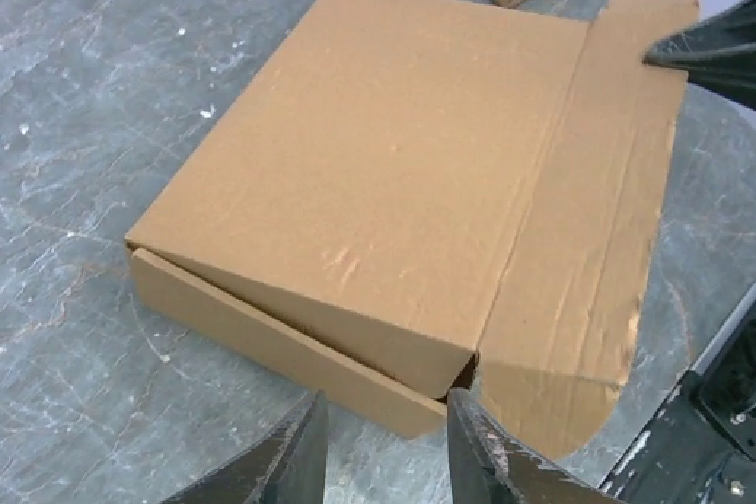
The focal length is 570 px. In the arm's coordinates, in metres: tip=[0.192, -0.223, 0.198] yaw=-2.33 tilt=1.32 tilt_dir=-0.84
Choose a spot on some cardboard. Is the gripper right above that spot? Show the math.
Cardboard: at (420, 204)
Spot straight below the gripper: (275, 500)
Offset right in the picture ≈ 0.045 m
Offset up in the picture ≈ 0.128 m
Picture right, in the arm's axes = (cos(yaw), sin(yaw)) = (cos(-2.33), sin(-2.33)) = (-0.688, -0.725)
Picture up, in the arm's axes = (-sin(yaw), cos(yaw)) = (0.725, -0.688)
Move = offset right · picture right + offset up · picture up = 0.045 · (-0.688, -0.725) + 0.128 · (0.725, -0.688) = (0.062, -0.121) m
Goal = tip + move = (0.192, -0.223) + (0.062, -0.121) = (0.254, -0.344) m
Length of the move = √(0.062² + (-0.121)²) = 0.136 m
Lined up (within 0.02 m)? 0.136 ≥ 0.02, so no
